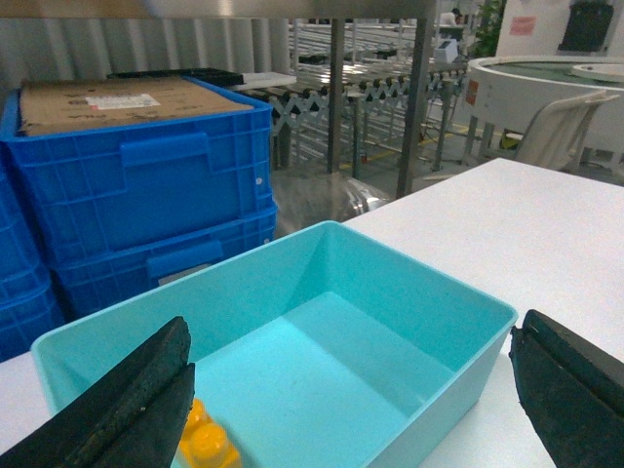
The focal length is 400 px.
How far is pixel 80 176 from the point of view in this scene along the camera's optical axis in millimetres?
450

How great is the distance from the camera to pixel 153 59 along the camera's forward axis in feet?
6.056

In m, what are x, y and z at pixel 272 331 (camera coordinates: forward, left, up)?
(0.446, 0.053, -0.098)

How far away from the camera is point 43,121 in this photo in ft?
1.500

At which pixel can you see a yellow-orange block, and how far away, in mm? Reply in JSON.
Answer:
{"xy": [206, 438], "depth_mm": 270}

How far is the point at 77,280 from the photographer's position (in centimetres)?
49.2

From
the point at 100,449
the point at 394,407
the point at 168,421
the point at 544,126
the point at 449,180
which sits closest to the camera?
the point at 100,449

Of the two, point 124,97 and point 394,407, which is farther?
point 124,97

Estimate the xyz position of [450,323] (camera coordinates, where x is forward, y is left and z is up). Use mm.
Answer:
(376, -125, -75)

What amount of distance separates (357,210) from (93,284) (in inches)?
38.50

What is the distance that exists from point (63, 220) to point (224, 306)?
22.8 cm

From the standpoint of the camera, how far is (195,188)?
536 mm

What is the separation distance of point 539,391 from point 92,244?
20.33 inches

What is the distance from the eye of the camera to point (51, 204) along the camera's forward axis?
44.7 centimetres

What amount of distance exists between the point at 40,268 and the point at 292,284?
0.928 feet

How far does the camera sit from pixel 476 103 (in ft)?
6.498

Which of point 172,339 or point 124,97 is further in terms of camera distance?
point 124,97

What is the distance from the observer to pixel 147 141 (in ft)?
1.541
